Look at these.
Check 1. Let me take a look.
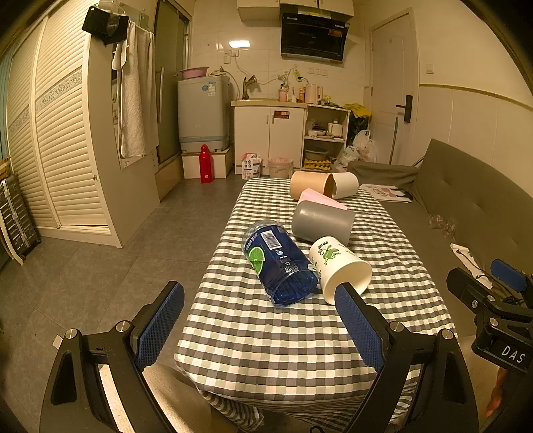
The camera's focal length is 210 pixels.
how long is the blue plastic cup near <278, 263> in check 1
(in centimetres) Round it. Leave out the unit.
12
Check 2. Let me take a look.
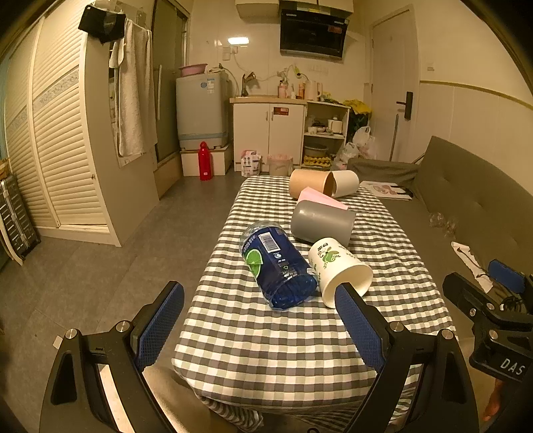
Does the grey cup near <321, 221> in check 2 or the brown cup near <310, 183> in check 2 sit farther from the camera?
brown cup
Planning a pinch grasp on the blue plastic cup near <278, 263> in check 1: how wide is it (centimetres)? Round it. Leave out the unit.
6
